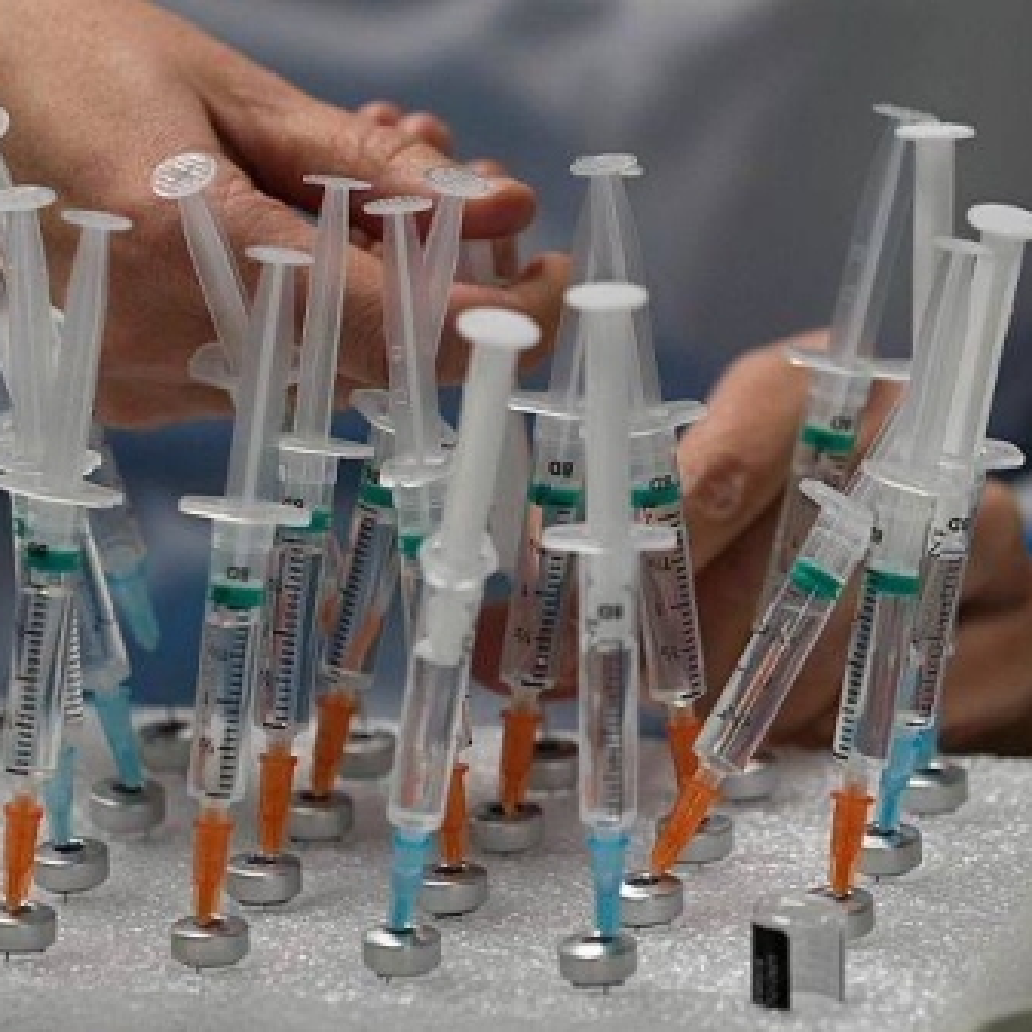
Query: camera to pixel (362, 50) distance pls
Result: I'd estimate 95.7 cm.
Query: Depth of pixel (760, 99) minus depth of the orange plastic tip @ (19, 846)?
Result: Pixel (760, 99) is farther by 29.3 cm.
Query: Going by depth from the camera, is pixel (1021, 604) the nearer one relative to pixel (424, 271)? Yes or no?
Result: no
Query: How far from the camera would you say the syringe barrel @ (231, 659) is?
Result: I'd say 67.7 cm.
Query: What's the distance to the syringe @ (47, 531) from the camera position?
Result: I'd say 66.2 cm.
Query: How much is the distance from the syringe barrel @ (231, 659) to the orange plastic tip @ (19, 846)?
Result: Estimated: 4.8 cm.
Query: How far would I have to move to get from pixel (362, 50) to the syringe @ (47, 531) in a straight line?
Result: Roughly 32.0 cm in a straight line.
